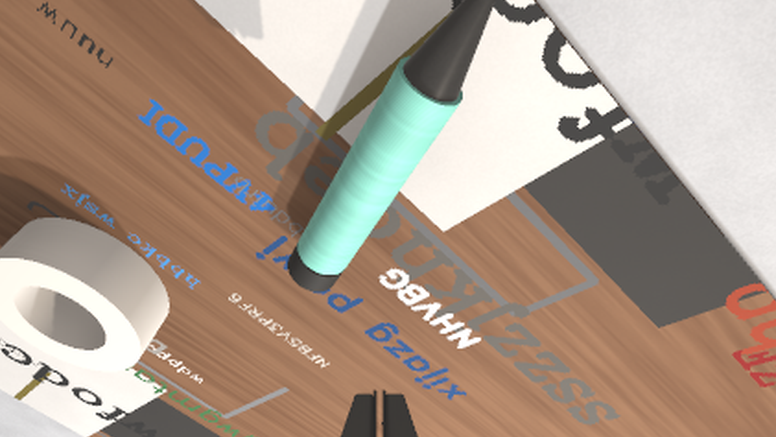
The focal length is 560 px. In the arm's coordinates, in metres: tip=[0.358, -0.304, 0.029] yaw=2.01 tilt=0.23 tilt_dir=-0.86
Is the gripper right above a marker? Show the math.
Marker: pixel (393, 139)
Going straight down, the gripper lands at: (425, 224)
Gap right in the image ~ -0.007 m
Gap up in the image ~ 0.035 m
Image right, in the arm's axes = (cos(yaw), sin(yaw)) = (cos(2.01), sin(2.01)) = (-0.425, 0.905)
Image up, in the arm's axes = (-sin(yaw), cos(yaw)) = (-0.905, -0.425)
Move = gap right * image right + gap up * image up = -0.007 * (-0.425, 0.905) + 0.035 * (-0.905, -0.425) = (-0.029, -0.021) m
New position = tip + move = (0.358, -0.304) + (-0.029, -0.021) = (0.329, -0.325) m
Distance to move = sqrt((-0.029)**2 + (-0.021)**2) = 0.036 m
Lined up (within 0.02 m)? 0.036 >= 0.02, so no
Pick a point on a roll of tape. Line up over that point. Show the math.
Roll of tape: pixel (83, 277)
Going straight down, the gripper lands at: (425, 224)
Gap right in the image ~ -0.099 m
Gap up in the image ~ -0.025 m
Image right, in the arm's axes = (cos(yaw), sin(yaw)) = (cos(2.01), sin(2.01)) = (-0.425, 0.905)
Image up, in the arm's axes = (-sin(yaw), cos(yaw)) = (-0.905, -0.425)
Move = gap right * image right + gap up * image up = -0.099 * (-0.425, 0.905) + (-0.025) * (-0.905, -0.425) = (0.065, -0.079) m
New position = tip + move = (0.358, -0.304) + (0.065, -0.079) = (0.423, -0.383) m
Distance to move = sqrt(0.065**2 + (-0.079)**2) = 0.102 m
Lined up before the move (within 0.02 m)? 0.102 >= 0.02, so no
